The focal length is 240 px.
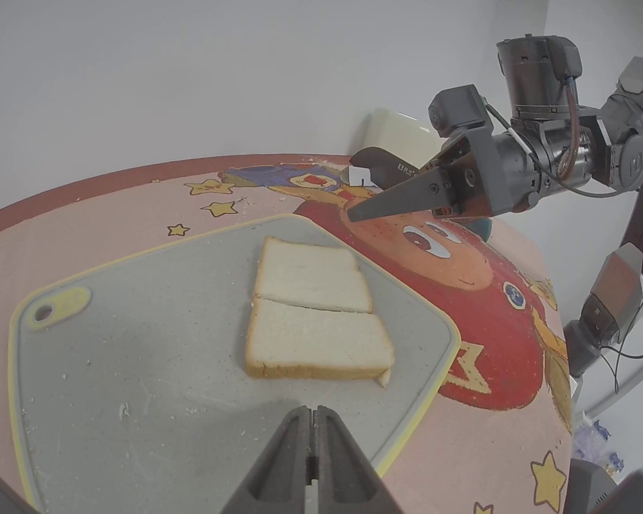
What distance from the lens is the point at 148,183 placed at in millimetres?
267

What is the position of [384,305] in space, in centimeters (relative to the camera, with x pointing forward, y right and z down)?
(16.7, 4.6, 3.5)

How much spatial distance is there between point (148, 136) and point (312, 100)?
0.36 m

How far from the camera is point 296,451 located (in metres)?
0.05

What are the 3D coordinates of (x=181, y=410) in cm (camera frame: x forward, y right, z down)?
(7.8, -6.0, 6.5)

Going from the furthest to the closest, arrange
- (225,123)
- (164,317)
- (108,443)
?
(225,123) > (164,317) > (108,443)

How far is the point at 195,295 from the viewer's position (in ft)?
0.44

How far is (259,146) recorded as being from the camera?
1.559ft

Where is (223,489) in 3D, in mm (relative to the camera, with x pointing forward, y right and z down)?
(57, -36, 85)

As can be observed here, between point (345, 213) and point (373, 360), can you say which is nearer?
point (373, 360)

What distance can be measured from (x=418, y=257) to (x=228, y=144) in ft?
1.30

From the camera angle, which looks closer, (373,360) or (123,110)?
(373,360)

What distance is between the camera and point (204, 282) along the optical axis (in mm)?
145

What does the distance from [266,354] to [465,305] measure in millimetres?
190

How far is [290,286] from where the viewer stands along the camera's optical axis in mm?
145

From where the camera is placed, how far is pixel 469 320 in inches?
7.22

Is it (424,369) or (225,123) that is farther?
(225,123)

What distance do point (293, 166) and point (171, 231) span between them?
313mm

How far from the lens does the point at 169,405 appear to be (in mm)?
78

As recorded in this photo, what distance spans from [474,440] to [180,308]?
188 millimetres

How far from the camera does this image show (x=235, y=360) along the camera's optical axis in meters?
0.11

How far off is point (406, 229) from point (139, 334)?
0.31 m

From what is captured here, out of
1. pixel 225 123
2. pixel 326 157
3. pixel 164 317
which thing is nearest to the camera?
pixel 164 317
